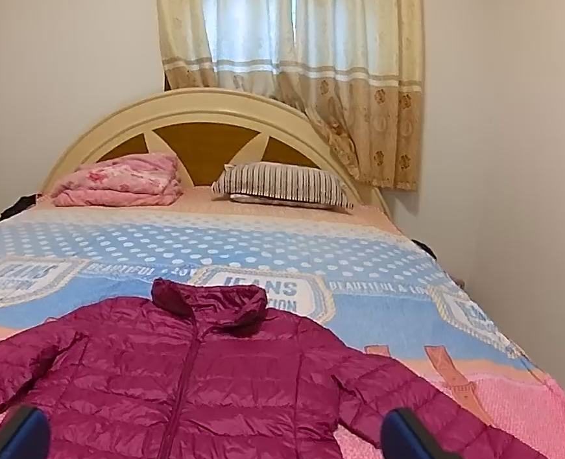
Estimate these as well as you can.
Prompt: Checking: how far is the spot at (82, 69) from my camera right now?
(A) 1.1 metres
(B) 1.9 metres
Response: (B)

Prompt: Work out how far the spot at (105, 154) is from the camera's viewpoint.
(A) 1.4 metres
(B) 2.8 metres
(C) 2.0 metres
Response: (C)

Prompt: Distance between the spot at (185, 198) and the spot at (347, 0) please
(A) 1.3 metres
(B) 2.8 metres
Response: (A)

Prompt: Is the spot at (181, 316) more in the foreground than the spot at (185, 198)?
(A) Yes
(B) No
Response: (A)

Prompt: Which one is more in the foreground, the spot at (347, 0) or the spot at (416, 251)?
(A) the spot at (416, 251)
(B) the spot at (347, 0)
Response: (A)

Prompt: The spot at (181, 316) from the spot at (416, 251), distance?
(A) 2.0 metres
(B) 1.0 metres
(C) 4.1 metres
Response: (B)

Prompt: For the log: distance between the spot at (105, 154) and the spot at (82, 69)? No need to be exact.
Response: 0.5 metres

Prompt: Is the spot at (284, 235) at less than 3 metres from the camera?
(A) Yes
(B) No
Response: (A)

